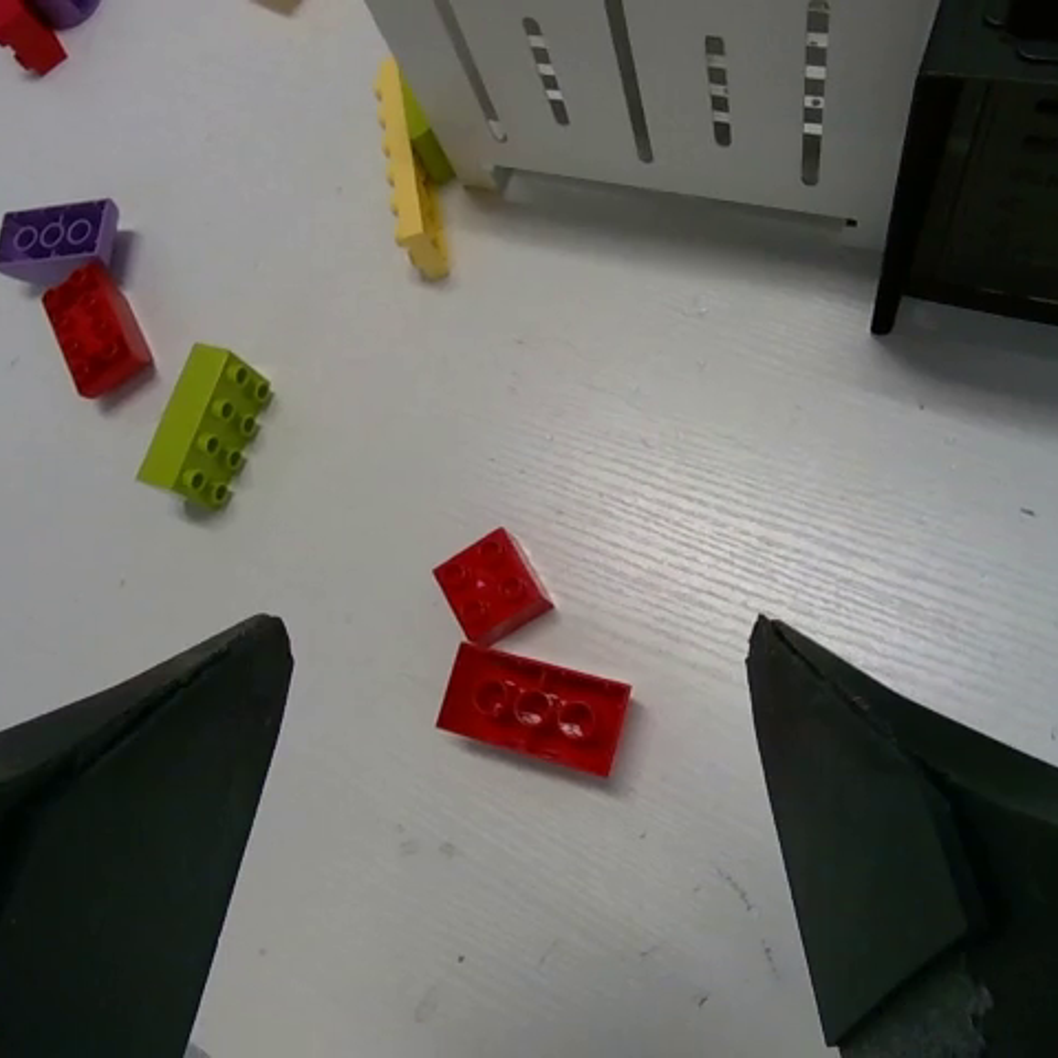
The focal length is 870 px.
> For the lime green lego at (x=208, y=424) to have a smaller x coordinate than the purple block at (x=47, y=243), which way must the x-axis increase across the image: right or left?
left
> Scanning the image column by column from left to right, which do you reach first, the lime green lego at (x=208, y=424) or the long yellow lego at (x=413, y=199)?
the lime green lego
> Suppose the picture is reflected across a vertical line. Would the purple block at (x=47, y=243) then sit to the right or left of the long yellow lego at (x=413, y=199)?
right
